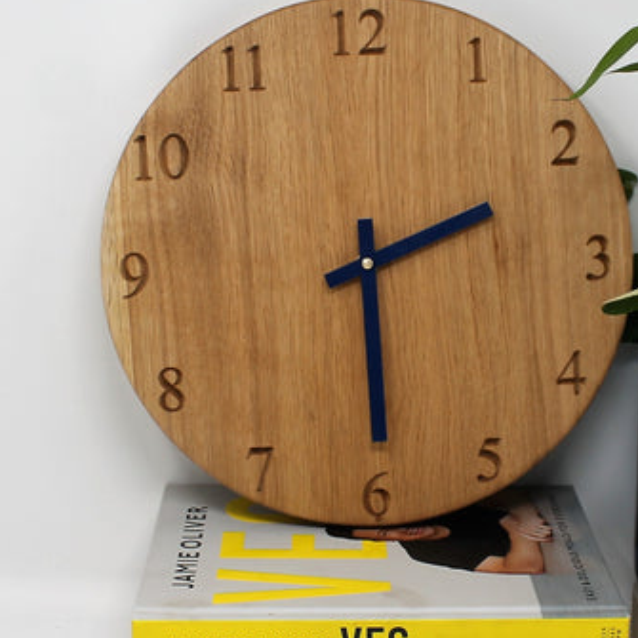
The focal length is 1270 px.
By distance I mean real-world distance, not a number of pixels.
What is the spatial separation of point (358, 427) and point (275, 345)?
10 cm

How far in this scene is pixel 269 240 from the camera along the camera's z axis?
106cm

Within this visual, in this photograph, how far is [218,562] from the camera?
103cm

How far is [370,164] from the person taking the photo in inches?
41.3

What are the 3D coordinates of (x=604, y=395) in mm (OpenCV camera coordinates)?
(270, 72, 1184)

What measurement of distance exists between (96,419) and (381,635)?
1.31ft

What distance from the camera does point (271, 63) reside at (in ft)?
3.44

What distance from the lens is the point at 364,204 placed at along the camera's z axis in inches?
41.5

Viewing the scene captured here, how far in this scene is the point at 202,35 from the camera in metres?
1.13

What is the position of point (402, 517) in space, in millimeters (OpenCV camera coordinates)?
(72, 171, 1093)

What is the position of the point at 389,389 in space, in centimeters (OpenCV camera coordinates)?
(6, 6, 107)

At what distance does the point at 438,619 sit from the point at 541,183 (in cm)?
37

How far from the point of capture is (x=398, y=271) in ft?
3.48

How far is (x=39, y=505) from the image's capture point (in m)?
1.22

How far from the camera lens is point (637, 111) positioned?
3.68ft

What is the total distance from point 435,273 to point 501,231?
66mm

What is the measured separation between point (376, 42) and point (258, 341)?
0.27 meters

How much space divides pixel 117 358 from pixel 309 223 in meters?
0.25
